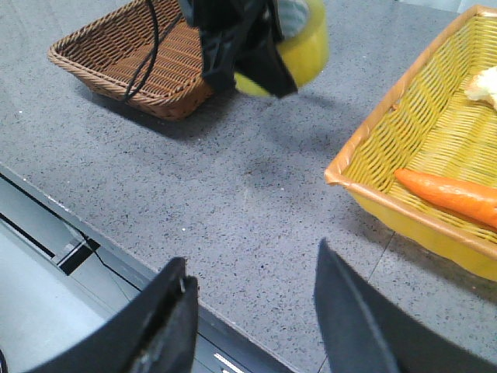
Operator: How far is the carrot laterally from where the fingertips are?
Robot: right by 19.2 cm
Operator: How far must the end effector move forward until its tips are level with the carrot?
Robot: 20.8 cm
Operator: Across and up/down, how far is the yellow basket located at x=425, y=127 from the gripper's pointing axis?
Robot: right by 19.7 cm; down by 2.9 cm
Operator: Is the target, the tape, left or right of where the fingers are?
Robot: right
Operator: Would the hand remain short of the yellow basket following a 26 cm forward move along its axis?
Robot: yes
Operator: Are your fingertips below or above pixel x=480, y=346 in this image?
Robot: above
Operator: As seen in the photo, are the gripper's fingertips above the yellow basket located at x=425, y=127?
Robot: no
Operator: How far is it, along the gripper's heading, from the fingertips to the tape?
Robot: 26.8 cm
